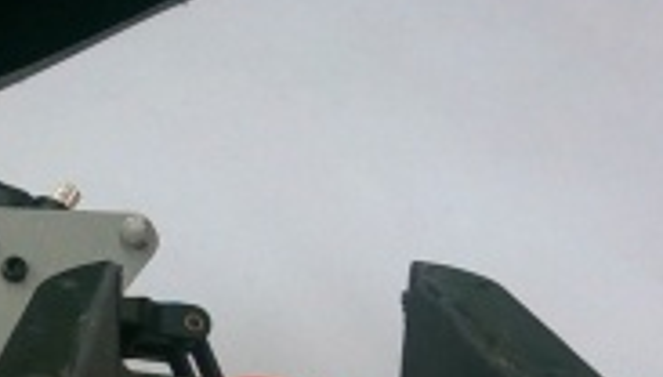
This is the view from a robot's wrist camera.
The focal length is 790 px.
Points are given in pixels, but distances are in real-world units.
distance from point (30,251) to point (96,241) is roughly 1.2 centimeters
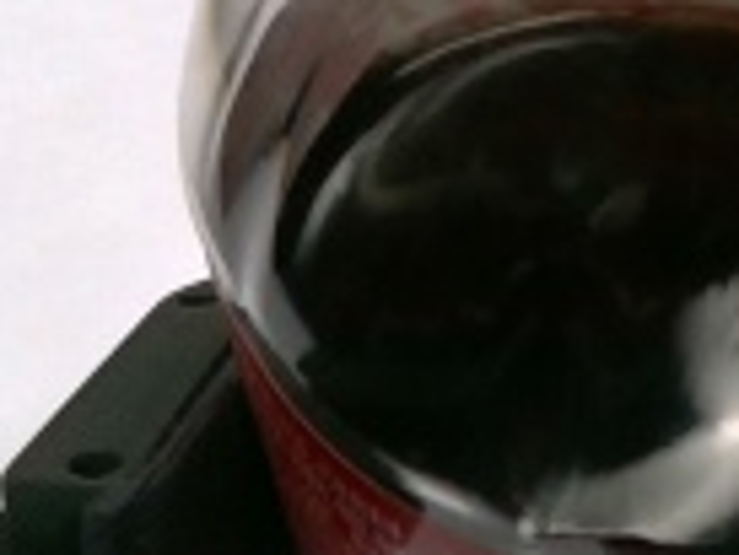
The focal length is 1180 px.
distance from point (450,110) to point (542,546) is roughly 2.4 centimeters
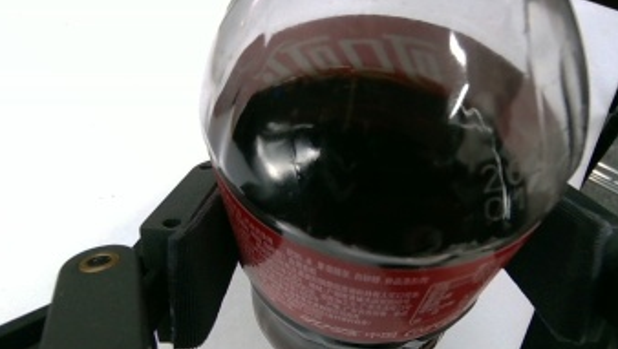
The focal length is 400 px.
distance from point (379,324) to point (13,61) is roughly 33.8 centimeters
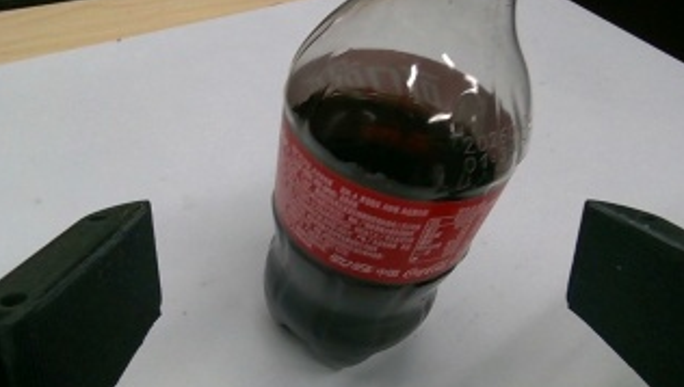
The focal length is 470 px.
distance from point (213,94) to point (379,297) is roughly 18.5 centimeters
